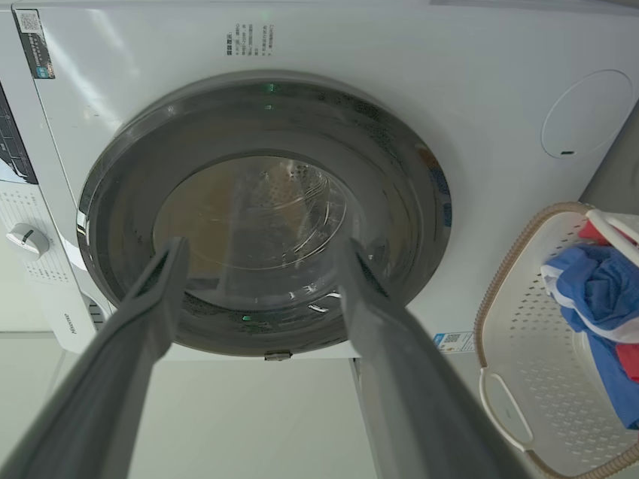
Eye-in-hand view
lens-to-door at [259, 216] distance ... 0.55 m.
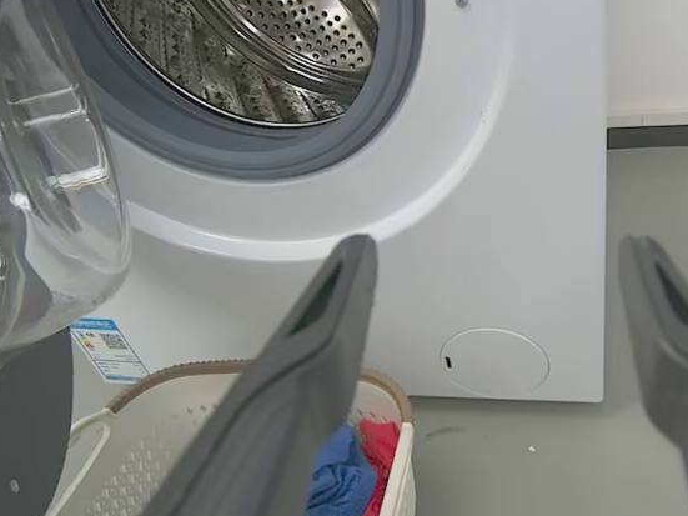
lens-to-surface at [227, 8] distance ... 0.88 m.
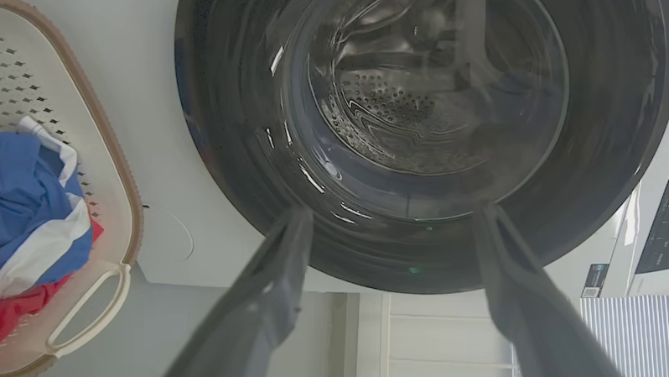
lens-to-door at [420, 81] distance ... 0.47 m.
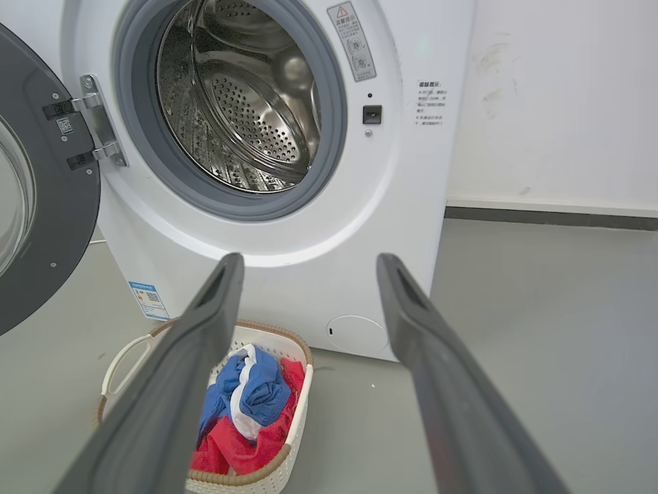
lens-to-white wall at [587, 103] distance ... 0.85 m.
